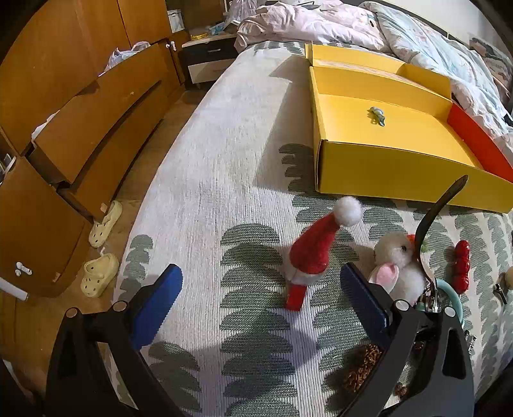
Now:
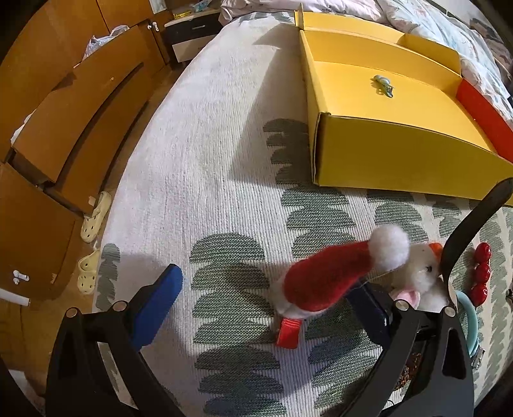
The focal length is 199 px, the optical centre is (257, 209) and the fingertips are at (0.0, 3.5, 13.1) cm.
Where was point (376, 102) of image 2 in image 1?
[370, 130]
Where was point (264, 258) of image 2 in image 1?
[279, 242]
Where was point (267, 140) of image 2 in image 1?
[282, 159]
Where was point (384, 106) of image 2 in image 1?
[376, 132]
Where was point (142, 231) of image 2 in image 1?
[176, 223]
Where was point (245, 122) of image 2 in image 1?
[265, 145]
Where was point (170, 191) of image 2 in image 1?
[203, 193]
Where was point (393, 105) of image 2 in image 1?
[385, 130]
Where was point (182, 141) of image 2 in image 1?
[213, 155]
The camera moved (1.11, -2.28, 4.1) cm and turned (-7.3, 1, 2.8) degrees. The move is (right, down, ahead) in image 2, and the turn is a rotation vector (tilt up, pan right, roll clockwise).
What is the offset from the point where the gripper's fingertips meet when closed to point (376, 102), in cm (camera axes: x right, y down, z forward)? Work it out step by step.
Same point in image 1: (370, 130)
Lens distortion: too large to triangulate
Estimated depth ≈ 16.1 cm
Right of the camera ≈ 12.7 cm
Down from the camera ≈ -11.4 cm
Offset = (right, down, depth) − fingertips = (12.7, -11.4, 16.1) − (0.0, 3.5, 13.1) = (12.7, -14.9, 3.0) cm
Between the fingers? no
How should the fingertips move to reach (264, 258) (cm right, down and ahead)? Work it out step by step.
Same point in image 1: (279, 242)
Lens distortion: small
Corrected for the turn = (279, 242) rotated by (7.3, -1, -2.8) degrees = (276, 215)
Parallax in y = 215 − 258 = -43 px
Pixels from centre = 215 − 209 = 6 px
Depth = (focal length × move down − pixels from centre × move ahead) ÷ parallax = (199 × (-2.28) − 6 × 4.1) ÷ (-43) = (-453.72 − 24.6) ÷ (-43) = -478.32 ÷ (-43) = 11.1 cm
Right of the camera = (x − centre x) × depth ÷ focal length = (264 − 257) × 11.1 ÷ 199 = 0.4 cm
Down from the camera = (y − centre y) × depth ÷ focal length = (258 − 209) × 11.1 ÷ 199 = 2.7 cm
Offset = (right, down, depth) − fingertips = (0.4, 2.7, 11.1) − (0.0, 3.5, 13.1) = (0.4, -0.8, -2.0) cm
Between the fingers? maybe
